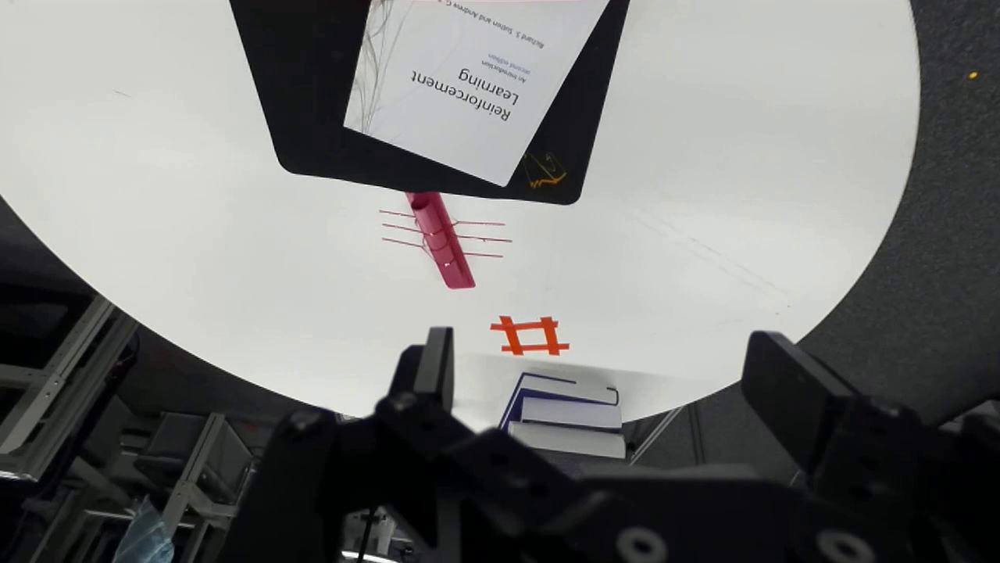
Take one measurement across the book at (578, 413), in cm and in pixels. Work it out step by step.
Physical span ≈ 18.5 cm
Endpoints: (522, 408), (620, 418)
Span in the image = √((620 − 522)² + (418 − 408)²) = 99 px
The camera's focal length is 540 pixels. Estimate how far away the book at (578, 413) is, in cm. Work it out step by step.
Distance from the camera = focal length × physical span ÷ span in the image = 540 × 18.5 ÷ 99 = 100.9 cm
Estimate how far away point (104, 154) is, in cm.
69.5
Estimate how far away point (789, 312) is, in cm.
79.8
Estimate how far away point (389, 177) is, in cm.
66.8
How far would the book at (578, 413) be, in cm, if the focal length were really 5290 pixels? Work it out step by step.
Distance from the camera = focal length × physical span ÷ span in the image = 5290 × 18.5 ÷ 99 = 988.5 cm
